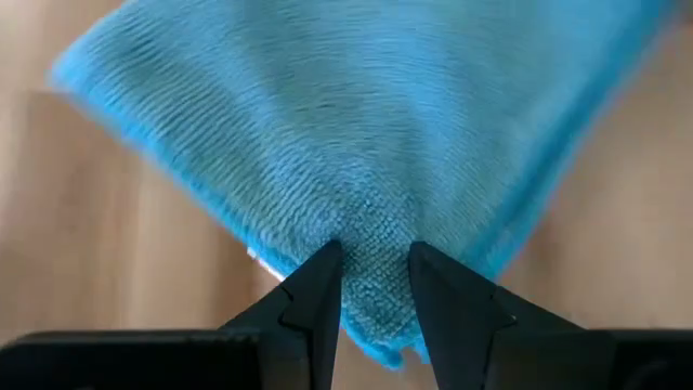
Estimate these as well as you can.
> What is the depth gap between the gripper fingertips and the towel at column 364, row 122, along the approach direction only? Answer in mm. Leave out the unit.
18
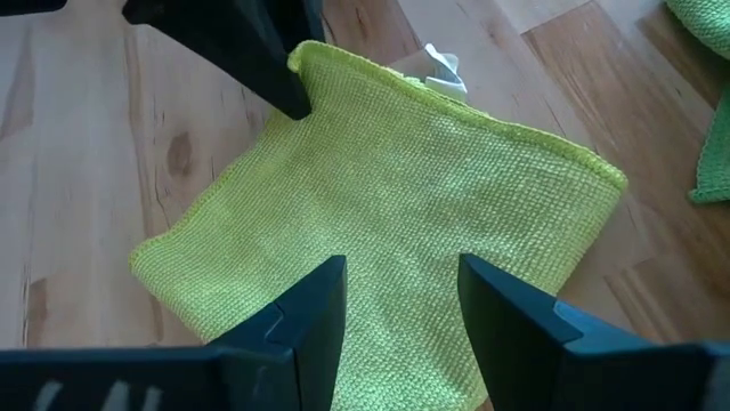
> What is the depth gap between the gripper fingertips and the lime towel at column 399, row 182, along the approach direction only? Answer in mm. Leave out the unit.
60
